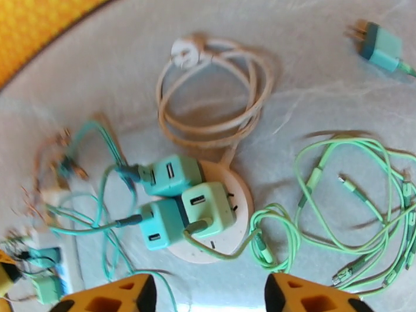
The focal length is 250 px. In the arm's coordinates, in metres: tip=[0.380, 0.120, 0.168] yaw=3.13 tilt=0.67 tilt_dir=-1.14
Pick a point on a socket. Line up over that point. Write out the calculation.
Socket: at (232, 238)
Where the gripper would land: (264, 219)
Error right in the image ≈ -0.026 m
Error up in the image ≈ -0.013 m
Image right, in the arm's axes = (cos(yaw), sin(yaw)) = (cos(3.13), sin(3.13)) = (-1.000, 0.012)
Image up, in the arm's axes = (-sin(yaw), cos(yaw)) = (-0.012, -1.000)
Move = error right · image right + error up · image up = -0.026 · (-1.000, 0.012) + (-0.013) · (-0.012, -1.000) = (0.026, 0.013) m
New position = tip + move = (0.380, 0.120) + (0.026, 0.013) = (0.406, 0.133) m
Distance to move = √(0.026² + 0.013²) = 0.029 m
Lined up already (within 0.02 m)? 0.029 ≥ 0.02, so no
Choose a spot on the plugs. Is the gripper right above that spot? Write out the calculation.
Plugs: at (185, 201)
Where the gripper would land: (264, 219)
Error right in the image ≈ -0.051 m
Error up in the image ≈ 0.023 m
Image right, in the arm's axes = (cos(yaw), sin(yaw)) = (cos(3.13), sin(3.13)) = (-1.000, 0.012)
Image up, in the arm's axes = (-sin(yaw), cos(yaw)) = (-0.012, -1.000)
Move = error right · image right + error up · image up = -0.051 · (-1.000, 0.012) + 0.023 · (-0.012, -1.000) = (0.051, -0.024) m
New position = tip + move = (0.380, 0.120) + (0.051, -0.024) = (0.431, 0.096) m
Distance to move = √(0.051² + (-0.024)²) = 0.056 m
Lined up (within 0.02 m)? 0.056 ≥ 0.02, so no
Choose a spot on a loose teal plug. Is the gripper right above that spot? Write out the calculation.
Loose teal plug: at (381, 45)
Where the gripper would land: (264, 219)
Error right in the image ≈ 0.141 m
Error up in the image ≈ 0.168 m
Image right, in the arm's axes = (cos(yaw), sin(yaw)) = (cos(3.13), sin(3.13)) = (-1.000, 0.012)
Image up, in the arm's axes = (-sin(yaw), cos(yaw)) = (-0.012, -1.000)
Move = error right · image right + error up · image up = 0.141 · (-1.000, 0.012) + 0.168 · (-0.012, -1.000) = (-0.143, -0.166) m
New position = tip + move = (0.380, 0.120) + (-0.143, -0.166) = (0.237, -0.046) m
Distance to move = √((-0.143)² + (-0.166)²) = 0.219 m
Lined up (within 0.02 m)? 0.219 ≥ 0.02, so no
